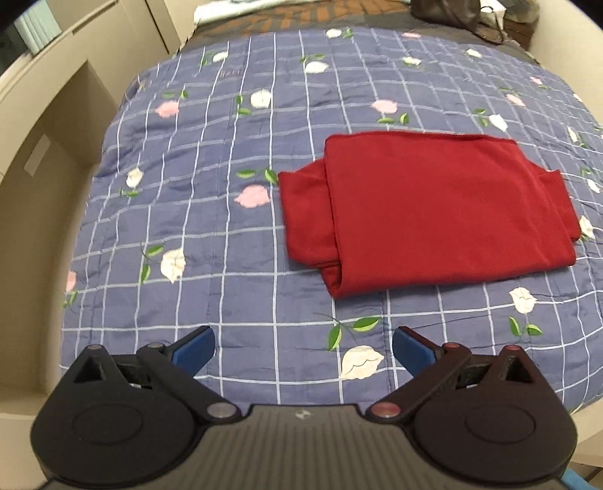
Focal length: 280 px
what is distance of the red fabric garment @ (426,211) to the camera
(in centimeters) 34.9 centimeters
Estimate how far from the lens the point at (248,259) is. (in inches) 14.5 inches
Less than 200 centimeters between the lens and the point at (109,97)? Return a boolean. true
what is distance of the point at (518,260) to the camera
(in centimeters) 31.5 centimeters
